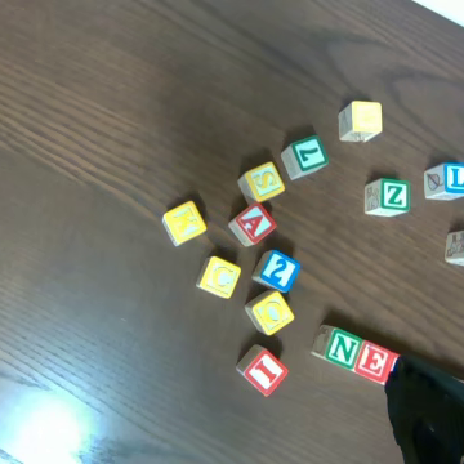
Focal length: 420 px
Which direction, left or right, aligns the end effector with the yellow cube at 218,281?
Right
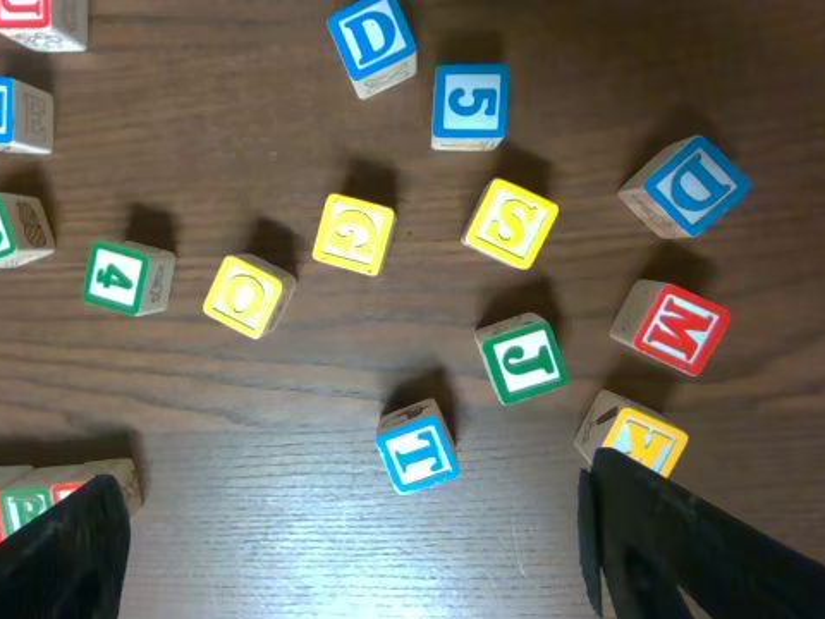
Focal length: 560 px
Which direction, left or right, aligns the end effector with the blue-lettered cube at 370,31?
Right
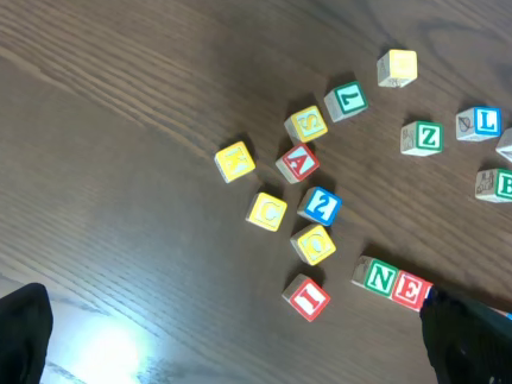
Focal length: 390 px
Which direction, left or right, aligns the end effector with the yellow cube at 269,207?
Right
